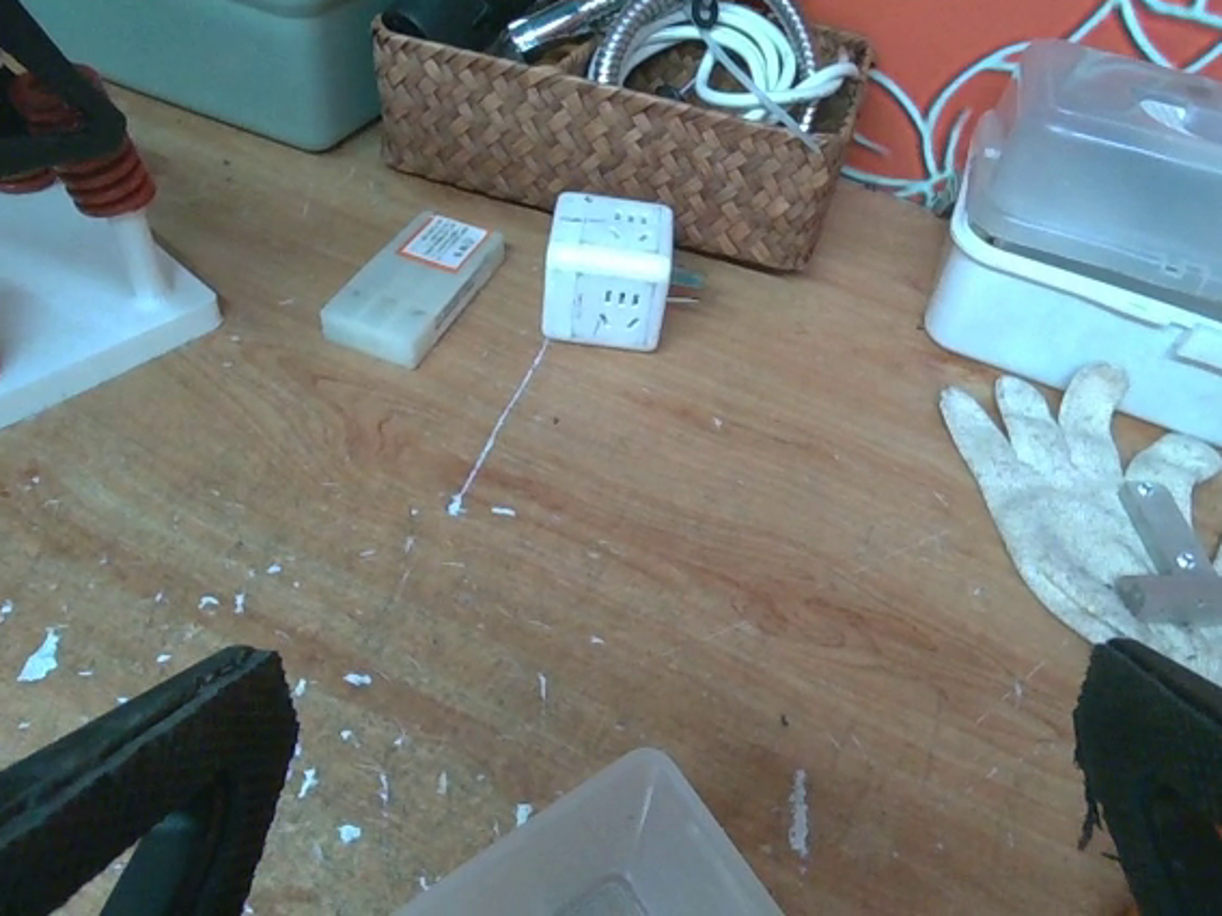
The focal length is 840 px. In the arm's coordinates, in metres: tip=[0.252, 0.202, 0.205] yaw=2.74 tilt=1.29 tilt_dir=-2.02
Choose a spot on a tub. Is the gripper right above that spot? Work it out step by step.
Tub: at (591, 848)
Where the gripper would land: below the picture
Offset right in the picture ≈ -0.001 m
Offset up in the picture ≈ 0.029 m
Picture right, in the arm's axes = (cos(yaw), sin(yaw)) = (cos(2.74), sin(2.74)) = (-0.920, 0.391)
Picture up, in the arm's axes = (-sin(yaw), cos(yaw)) = (-0.391, -0.920)
Move = offset right · picture right + offset up · picture up = -0.001 · (-0.920, 0.391) + 0.029 · (-0.391, -0.920) = (-0.010, -0.027) m
Goal = tip + move = (0.252, 0.202) + (-0.010, -0.027) = (0.242, 0.175) m
Length of the move = √((-0.010)² + (-0.027)²) = 0.029 m
Lined up (within 0.02 m)? 0.029 ≥ 0.02, so no
